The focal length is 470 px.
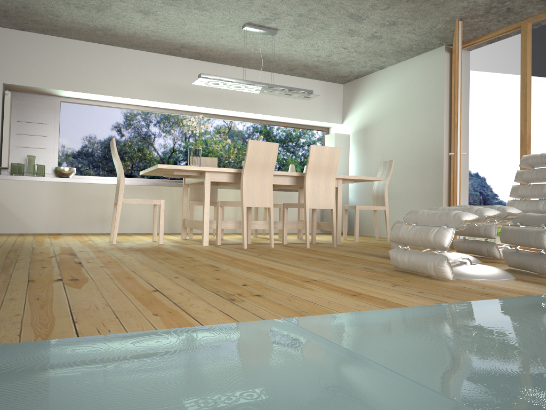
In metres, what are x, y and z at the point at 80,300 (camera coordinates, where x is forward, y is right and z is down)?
(1.87, -0.76, 0.44)

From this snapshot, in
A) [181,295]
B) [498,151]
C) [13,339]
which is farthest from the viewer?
[498,151]

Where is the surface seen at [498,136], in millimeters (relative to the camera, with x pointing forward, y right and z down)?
(20293, 9696, -2310)

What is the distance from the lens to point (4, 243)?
427 centimetres

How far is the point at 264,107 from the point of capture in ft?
23.5

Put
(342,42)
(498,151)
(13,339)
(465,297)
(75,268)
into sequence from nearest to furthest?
(13,339)
(465,297)
(75,268)
(342,42)
(498,151)

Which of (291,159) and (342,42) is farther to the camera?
(291,159)

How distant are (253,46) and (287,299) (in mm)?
4690

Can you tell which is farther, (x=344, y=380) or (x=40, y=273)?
(x=40, y=273)

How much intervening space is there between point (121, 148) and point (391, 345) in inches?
233

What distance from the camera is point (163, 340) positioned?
1354mm

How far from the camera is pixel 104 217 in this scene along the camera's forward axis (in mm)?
6109

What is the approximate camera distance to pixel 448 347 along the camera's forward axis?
1.35 metres

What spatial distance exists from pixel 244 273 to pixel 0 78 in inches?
180

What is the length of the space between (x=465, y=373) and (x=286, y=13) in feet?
14.9

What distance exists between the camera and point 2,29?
564 cm

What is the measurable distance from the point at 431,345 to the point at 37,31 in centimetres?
599

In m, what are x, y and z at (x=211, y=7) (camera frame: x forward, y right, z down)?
(4.91, -0.63, -1.91)

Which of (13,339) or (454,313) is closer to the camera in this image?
(13,339)

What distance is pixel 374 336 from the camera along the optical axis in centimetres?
145

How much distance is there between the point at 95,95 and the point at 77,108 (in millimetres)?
440

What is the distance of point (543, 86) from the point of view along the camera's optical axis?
4.84 metres

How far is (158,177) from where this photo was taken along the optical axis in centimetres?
686
